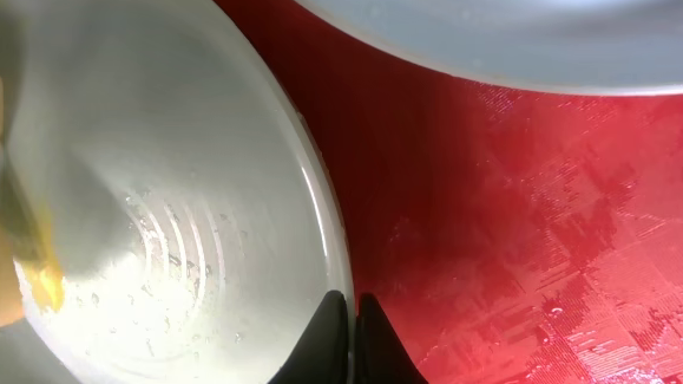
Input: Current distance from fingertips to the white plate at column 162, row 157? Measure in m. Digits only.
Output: 0.07
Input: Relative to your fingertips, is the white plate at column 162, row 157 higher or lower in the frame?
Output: higher
